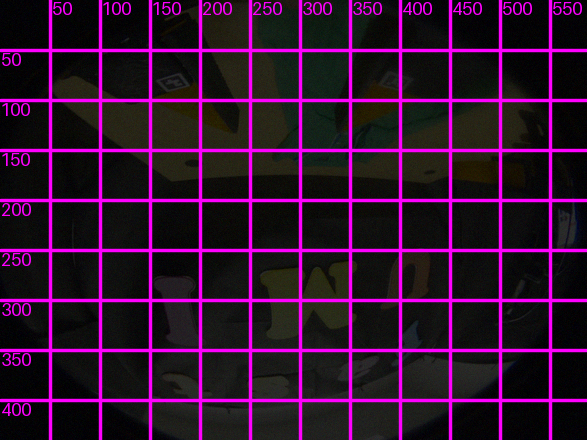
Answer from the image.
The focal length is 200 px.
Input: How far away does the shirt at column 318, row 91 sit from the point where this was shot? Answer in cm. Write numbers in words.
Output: Twenty-six centimetres.
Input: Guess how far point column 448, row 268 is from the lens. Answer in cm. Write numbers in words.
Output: Seventy-nine centimetres.
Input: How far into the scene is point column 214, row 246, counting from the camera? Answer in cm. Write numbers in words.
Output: Fifty-five centimetres.
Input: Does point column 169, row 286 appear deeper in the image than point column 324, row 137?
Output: Yes.
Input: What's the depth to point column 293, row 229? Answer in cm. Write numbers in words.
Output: Sixty-two centimetres.
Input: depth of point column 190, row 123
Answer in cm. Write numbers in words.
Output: Thirty-one centimetres.
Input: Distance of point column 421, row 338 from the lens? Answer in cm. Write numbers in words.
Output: Eighty-four centimetres.
